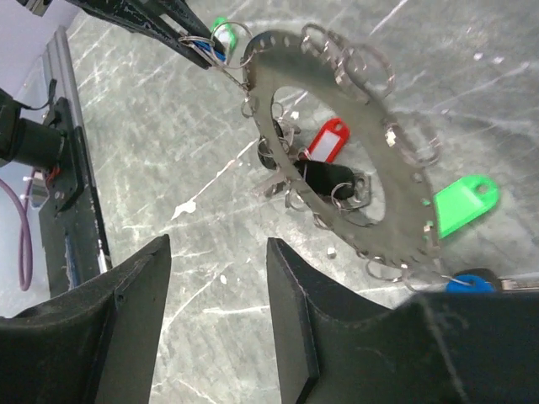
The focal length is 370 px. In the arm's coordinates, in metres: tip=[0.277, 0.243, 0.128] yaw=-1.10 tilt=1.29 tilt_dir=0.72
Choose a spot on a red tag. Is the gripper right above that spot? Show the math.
Red tag: at (334, 134)
Going straight down, the gripper lands at: (340, 275)
Gap right in the image ≈ 0.010 m
Gap up in the image ≈ 0.094 m
Image right, in the arm's axes = (cos(yaw), sin(yaw)) = (cos(-1.10), sin(-1.10)) = (0.454, -0.891)
Image up, in the arm's axes = (-sin(yaw), cos(yaw)) = (0.891, 0.454)
Move = gap right × image right + gap up × image up = 0.010 × (0.454, -0.891) + 0.094 × (0.891, 0.454) = (0.088, 0.034) m
New position = tip + move = (0.277, 0.243) + (0.088, 0.034) = (0.365, 0.277) m
Distance to move = √(0.088² + 0.034²) = 0.094 m
Lined up (within 0.02 m)? 0.094 ≥ 0.02, so no
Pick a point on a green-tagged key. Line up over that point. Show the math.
Green-tagged key: at (468, 198)
Going straight down, the gripper lands at: (340, 275)
Gap right in the image ≈ 0.079 m
Gap up in the image ≈ 0.033 m
Image right, in the arm's axes = (cos(yaw), sin(yaw)) = (cos(-1.10), sin(-1.10)) = (0.454, -0.891)
Image up, in the arm's axes = (-sin(yaw), cos(yaw)) = (0.891, 0.454)
Move = gap right × image right + gap up × image up = 0.079 × (0.454, -0.891) + 0.033 × (0.891, 0.454) = (0.065, -0.055) m
New position = tip + move = (0.277, 0.243) + (0.065, -0.055) = (0.342, 0.188) m
Distance to move = √(0.065² + (-0.055)²) = 0.085 m
Lined up to begin with (within 0.02 m)? 0.085 ≥ 0.02, so no
